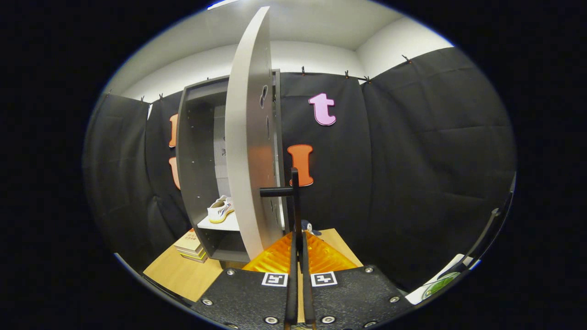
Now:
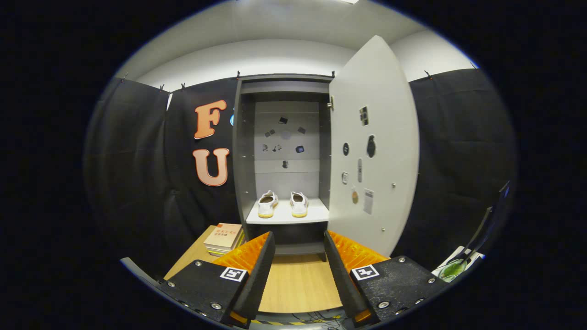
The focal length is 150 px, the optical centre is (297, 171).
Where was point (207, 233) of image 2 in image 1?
[181, 237]
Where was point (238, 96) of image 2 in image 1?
[182, 103]
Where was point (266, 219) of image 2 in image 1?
[217, 224]
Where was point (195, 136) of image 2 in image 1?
[169, 145]
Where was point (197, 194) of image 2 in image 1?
[177, 200]
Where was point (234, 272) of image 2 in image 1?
on the gripper
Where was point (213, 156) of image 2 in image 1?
hidden
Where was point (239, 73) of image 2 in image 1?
[209, 80]
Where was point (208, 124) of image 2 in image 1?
hidden
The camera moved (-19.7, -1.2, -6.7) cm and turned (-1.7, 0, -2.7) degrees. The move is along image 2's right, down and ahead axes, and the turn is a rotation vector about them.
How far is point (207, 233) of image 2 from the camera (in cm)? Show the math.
In image 1: (181, 237)
Lens distortion: too large to triangulate
Depth by eye ≈ 80.0 cm
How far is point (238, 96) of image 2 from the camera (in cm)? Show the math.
In image 1: (182, 103)
Lens distortion: too large to triangulate
Depth by eye ≈ 42.2 cm
